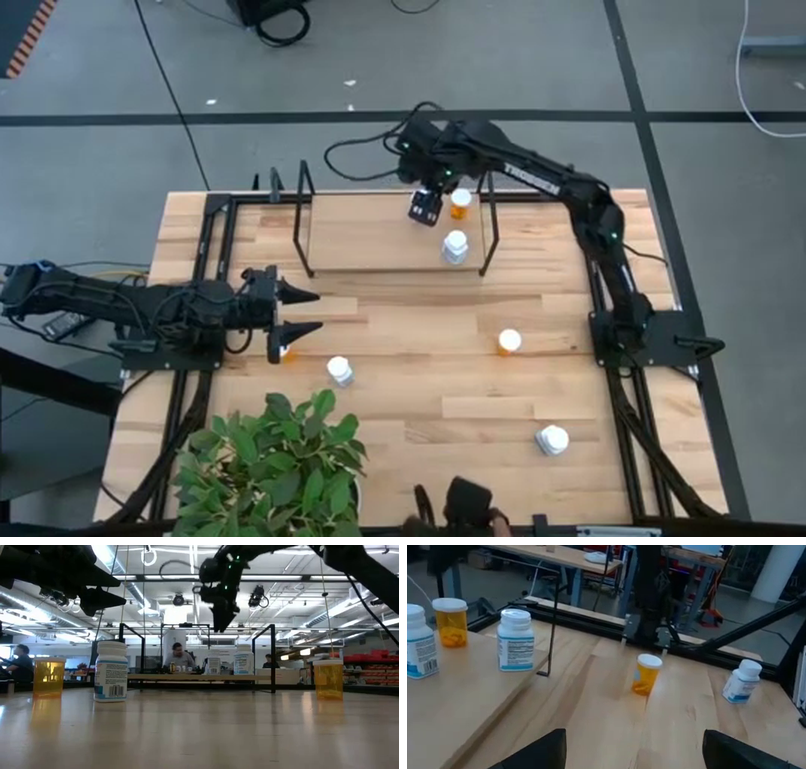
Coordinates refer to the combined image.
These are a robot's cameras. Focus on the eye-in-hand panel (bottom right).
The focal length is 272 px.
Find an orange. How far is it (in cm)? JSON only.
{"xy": [450, 619], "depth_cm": 40.2}
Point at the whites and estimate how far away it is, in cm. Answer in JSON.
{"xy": [407, 627], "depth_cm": 30.7}
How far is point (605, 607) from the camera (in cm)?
314.6
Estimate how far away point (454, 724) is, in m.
0.298
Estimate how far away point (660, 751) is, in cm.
39.6
